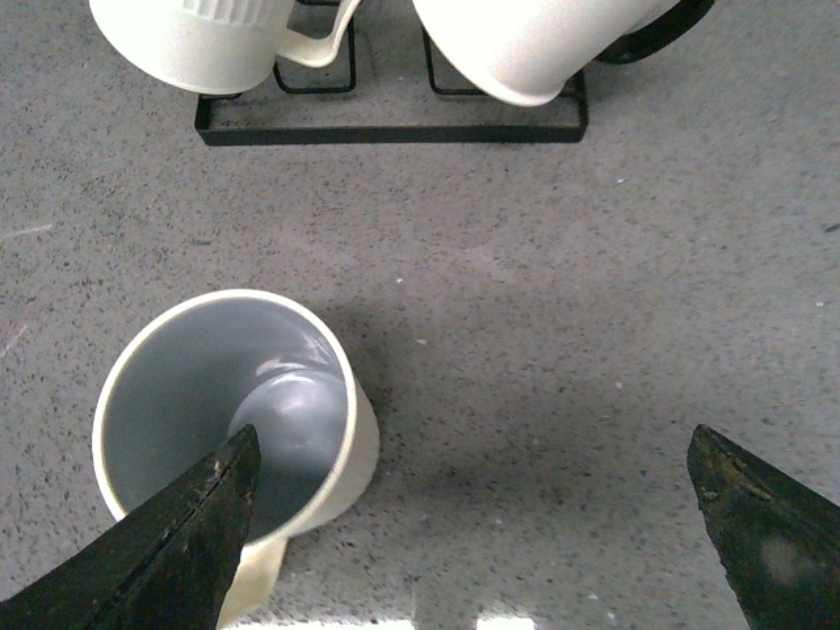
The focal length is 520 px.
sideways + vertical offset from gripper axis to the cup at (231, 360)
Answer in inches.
3.4 inches to the left, then 2.1 inches down.

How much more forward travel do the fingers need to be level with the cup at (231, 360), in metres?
0.103 metres.

